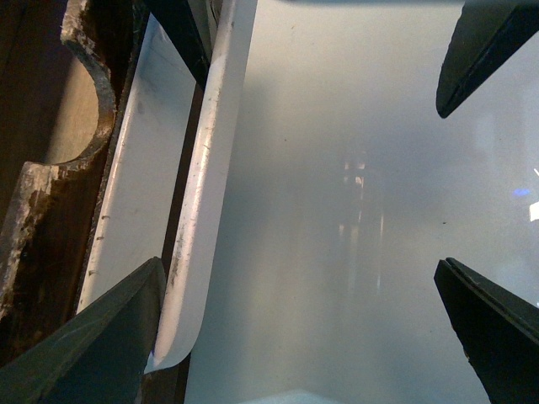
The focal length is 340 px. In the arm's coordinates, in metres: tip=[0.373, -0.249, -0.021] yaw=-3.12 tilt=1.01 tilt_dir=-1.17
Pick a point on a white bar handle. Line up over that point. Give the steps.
White bar handle: at (206, 168)
Going straight down, the gripper lands at: (392, 314)
Gap right in the image ≈ -0.014 m
Gap up in the image ≈ 0.027 m
Image right, in the arm's axes = (cos(yaw), sin(yaw)) = (cos(-3.12), sin(-3.12)) = (-1.000, -0.022)
Image up, in the arm's axes = (-sin(yaw), cos(yaw)) = (0.022, -1.000)
Move = gap right × image right + gap up × image up = -0.014 × (-1.000, -0.022) + 0.027 × (0.022, -1.000) = (0.015, -0.027) m
Target = tip + move = (0.373, -0.249) + (0.015, -0.027) = (0.388, -0.276) m
Length of the move = √(0.015² + (-0.027)²) = 0.031 m
Lined up to begin with (within 0.02 m)? 0.031 ≥ 0.02, so no
